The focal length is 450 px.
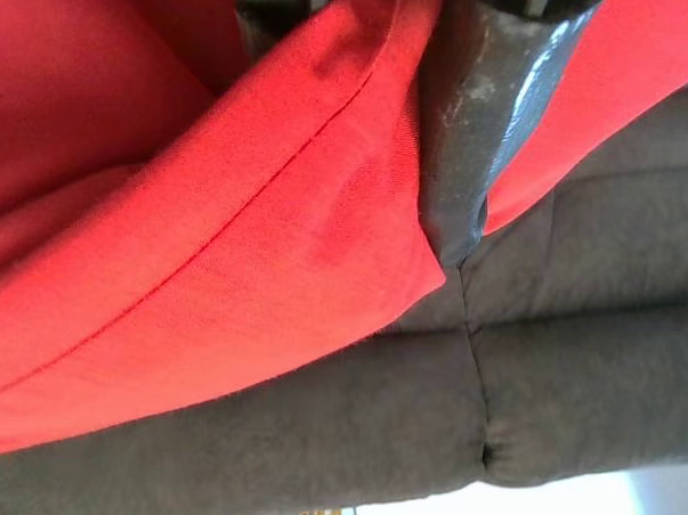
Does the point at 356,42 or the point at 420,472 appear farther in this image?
the point at 420,472

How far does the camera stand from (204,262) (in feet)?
0.197

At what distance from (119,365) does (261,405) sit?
501mm

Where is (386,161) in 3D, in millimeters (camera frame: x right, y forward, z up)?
(6, 62, 13)

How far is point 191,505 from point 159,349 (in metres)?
0.541

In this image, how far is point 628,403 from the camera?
58.3cm

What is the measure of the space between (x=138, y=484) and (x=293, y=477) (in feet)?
0.577

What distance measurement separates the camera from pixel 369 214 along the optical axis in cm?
6.6

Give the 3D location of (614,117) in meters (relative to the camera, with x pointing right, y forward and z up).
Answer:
(0.055, 0.090, 0.028)

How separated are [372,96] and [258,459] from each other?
0.539 metres

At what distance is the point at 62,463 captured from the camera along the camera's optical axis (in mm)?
499

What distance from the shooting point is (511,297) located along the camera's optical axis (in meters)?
0.644

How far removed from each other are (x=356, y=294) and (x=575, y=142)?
58 mm

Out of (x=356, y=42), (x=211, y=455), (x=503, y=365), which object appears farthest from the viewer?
(x=503, y=365)

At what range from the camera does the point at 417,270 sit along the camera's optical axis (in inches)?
3.13

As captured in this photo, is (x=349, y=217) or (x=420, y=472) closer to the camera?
(x=349, y=217)

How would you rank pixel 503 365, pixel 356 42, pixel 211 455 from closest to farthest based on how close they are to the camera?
pixel 356 42, pixel 211 455, pixel 503 365

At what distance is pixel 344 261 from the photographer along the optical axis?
68 millimetres

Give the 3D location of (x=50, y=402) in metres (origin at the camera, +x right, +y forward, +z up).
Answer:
(-0.046, 0.070, -0.023)

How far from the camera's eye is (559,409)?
1.905 ft

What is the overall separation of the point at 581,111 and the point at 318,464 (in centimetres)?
52.9

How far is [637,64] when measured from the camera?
0.082 m

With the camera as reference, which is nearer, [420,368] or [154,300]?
[154,300]
